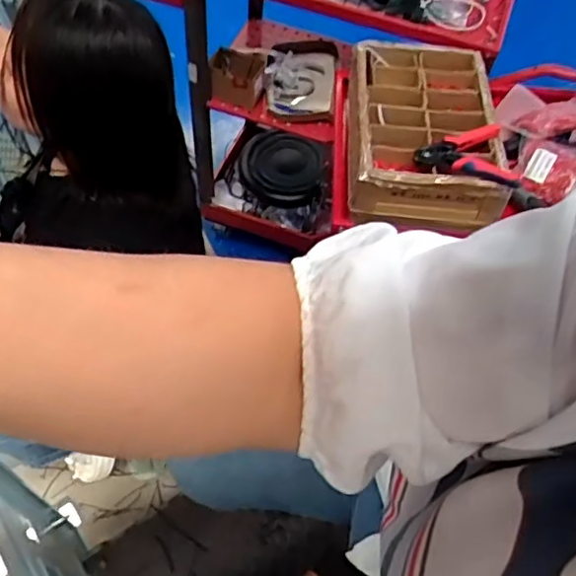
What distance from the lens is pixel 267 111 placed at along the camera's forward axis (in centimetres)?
165.8

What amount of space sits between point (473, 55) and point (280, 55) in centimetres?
68.5

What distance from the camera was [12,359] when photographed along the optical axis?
0.17 metres

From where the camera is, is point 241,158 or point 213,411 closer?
point 213,411

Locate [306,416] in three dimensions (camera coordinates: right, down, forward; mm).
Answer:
(8, 55, 259)

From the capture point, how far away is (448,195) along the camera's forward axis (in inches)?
39.72

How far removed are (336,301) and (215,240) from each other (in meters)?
1.81

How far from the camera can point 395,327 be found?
0.757 ft

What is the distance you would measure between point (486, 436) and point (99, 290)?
0.16 meters

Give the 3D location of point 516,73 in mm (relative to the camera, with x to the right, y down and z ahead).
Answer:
(483, -454, 1296)

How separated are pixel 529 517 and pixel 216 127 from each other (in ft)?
7.82

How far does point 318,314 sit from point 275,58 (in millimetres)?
1654

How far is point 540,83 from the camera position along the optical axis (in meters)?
1.32

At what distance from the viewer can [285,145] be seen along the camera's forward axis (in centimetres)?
197.8

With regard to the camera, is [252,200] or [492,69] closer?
[492,69]

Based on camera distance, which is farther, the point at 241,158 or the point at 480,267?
the point at 241,158

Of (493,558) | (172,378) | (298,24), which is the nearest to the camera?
(172,378)

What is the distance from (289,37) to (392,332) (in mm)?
1800

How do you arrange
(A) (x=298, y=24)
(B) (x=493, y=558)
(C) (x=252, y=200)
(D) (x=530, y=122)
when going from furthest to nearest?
1. (C) (x=252, y=200)
2. (A) (x=298, y=24)
3. (D) (x=530, y=122)
4. (B) (x=493, y=558)

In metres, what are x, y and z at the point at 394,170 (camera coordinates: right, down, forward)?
(0.173, -0.192, 0.999)

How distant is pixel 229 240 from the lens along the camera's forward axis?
2015 mm

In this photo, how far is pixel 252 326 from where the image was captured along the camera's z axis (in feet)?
0.77

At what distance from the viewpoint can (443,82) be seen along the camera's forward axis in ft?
3.88
